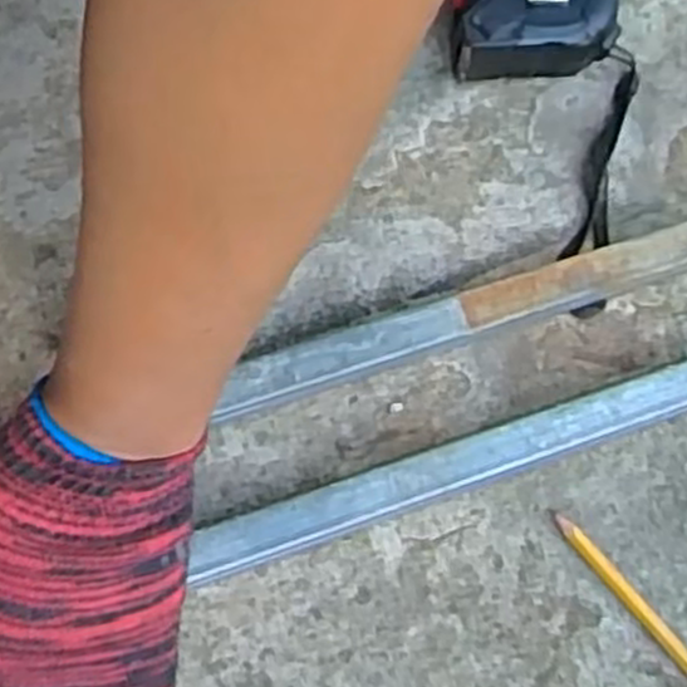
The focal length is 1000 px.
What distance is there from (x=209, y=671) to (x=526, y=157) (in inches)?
11.80

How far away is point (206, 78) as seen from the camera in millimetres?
228

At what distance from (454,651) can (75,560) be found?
0.551ft

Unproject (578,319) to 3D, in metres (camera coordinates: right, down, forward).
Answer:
(0.114, -0.012, 0.493)

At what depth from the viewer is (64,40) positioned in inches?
21.14

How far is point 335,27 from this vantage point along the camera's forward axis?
0.216m

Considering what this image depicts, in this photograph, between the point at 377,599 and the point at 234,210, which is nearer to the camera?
the point at 234,210

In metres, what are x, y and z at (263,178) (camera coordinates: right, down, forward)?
(-0.020, -0.042, 0.253)

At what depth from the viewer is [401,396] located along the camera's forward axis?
0.473m

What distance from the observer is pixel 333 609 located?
432 mm

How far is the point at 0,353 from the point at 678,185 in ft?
1.156

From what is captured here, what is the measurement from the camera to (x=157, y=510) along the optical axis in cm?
38.5

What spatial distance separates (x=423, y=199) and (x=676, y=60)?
0.166m

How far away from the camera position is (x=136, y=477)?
356 mm

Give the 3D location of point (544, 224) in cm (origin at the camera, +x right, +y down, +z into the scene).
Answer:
(10.2, -6.1, 51.3)

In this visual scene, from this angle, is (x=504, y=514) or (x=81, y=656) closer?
(x=81, y=656)

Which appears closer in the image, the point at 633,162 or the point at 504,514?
the point at 504,514

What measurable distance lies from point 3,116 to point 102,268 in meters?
0.260

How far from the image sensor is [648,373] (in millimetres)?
464

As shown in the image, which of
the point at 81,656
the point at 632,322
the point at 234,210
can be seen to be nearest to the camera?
the point at 234,210

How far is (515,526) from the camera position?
0.452 m

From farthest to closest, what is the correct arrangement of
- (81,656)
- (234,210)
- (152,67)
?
1. (81,656)
2. (234,210)
3. (152,67)

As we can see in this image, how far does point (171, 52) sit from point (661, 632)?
0.332 meters
